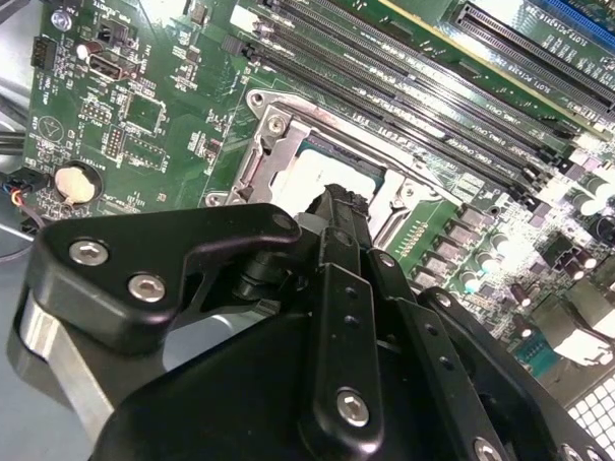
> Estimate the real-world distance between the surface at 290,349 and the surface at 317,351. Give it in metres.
around 0.008 metres
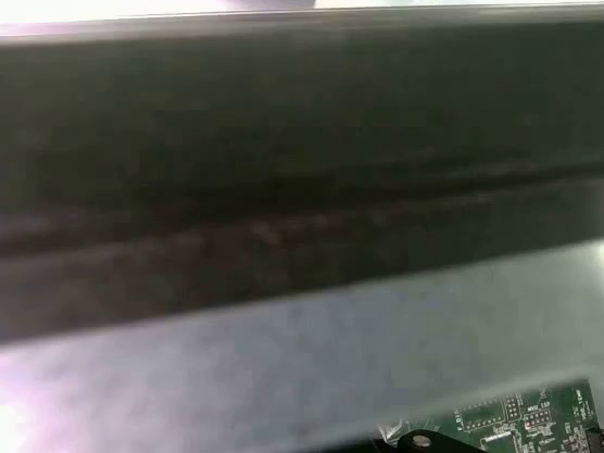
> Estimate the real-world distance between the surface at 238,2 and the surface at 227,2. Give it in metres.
around 0.005 metres
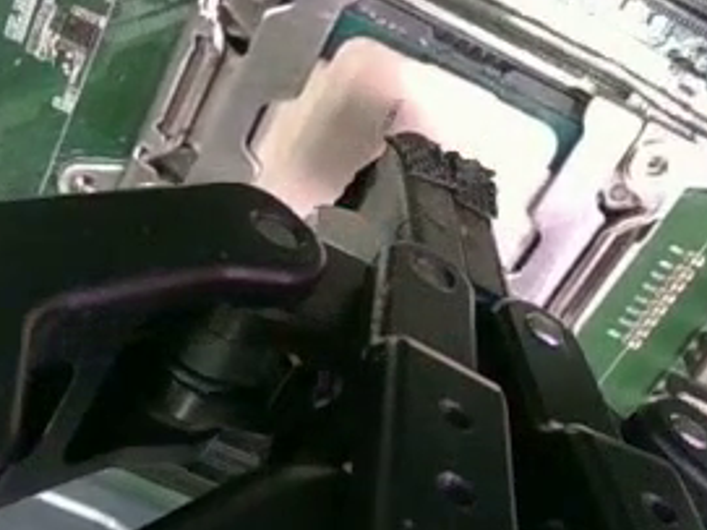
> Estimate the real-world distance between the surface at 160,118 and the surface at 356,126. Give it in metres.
around 0.032 metres
